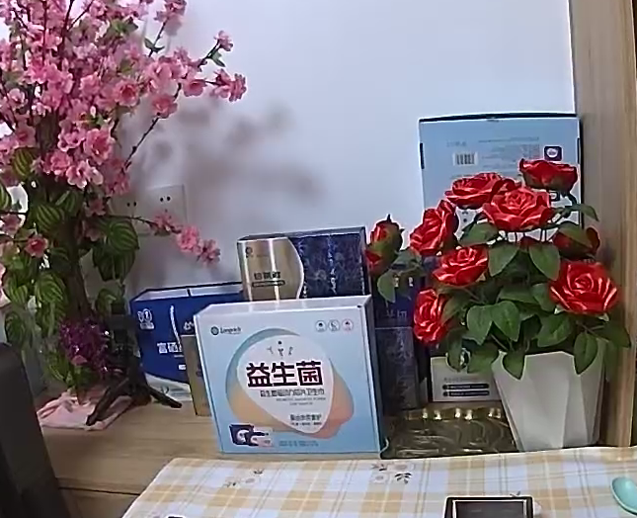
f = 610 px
distance camera the surface at column 278, row 244 The camera is 39 inches from the surface at column 278, row 244.
Estimate depth: the surface at column 451, row 393. It's roughly 41 inches from the lens.
How far off is the surface at column 635, row 94 from whoever took this picture? The camera is 25 inches from the surface at column 635, row 94.
How much extra depth does the surface at column 193, row 220 have over the surface at column 401, row 466? My estimate is 17 inches.
What's the depth to the surface at column 561, row 496? Approximately 26 inches.
What is the distance between the camera and the surface at column 69, row 218? The camera is 44 inches from the surface at column 69, row 218.
